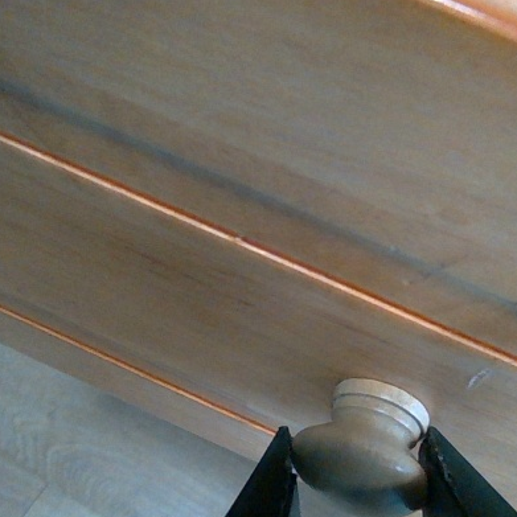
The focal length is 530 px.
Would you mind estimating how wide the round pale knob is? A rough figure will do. about 2 cm
